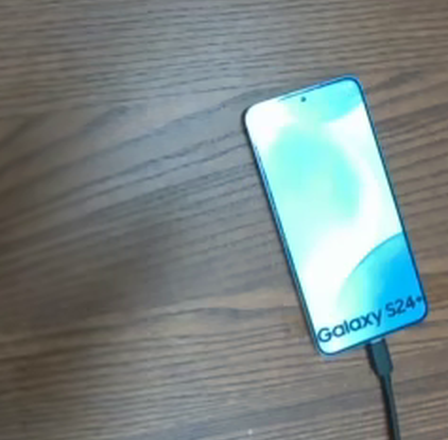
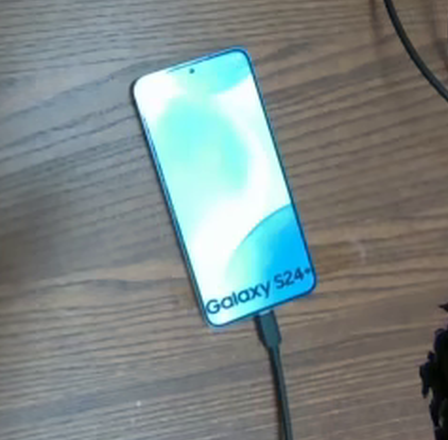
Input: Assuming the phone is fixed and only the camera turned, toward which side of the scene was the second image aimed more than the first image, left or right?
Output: right
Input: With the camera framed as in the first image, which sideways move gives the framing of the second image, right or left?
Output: right
